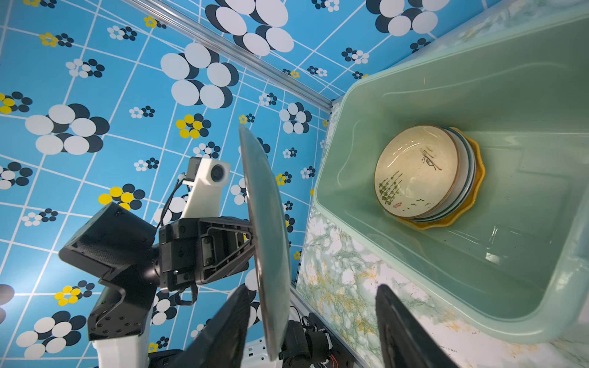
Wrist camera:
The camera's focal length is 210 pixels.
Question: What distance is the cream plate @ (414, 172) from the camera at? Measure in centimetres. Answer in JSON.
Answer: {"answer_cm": 41.4}

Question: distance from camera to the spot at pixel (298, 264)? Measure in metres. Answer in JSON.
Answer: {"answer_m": 0.813}

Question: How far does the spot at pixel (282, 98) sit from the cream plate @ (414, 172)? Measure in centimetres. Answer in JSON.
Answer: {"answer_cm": 59.0}

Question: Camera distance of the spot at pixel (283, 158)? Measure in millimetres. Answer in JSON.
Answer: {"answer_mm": 831}

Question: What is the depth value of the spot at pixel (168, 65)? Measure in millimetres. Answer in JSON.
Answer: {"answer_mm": 634}

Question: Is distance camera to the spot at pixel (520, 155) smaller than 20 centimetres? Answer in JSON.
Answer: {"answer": false}

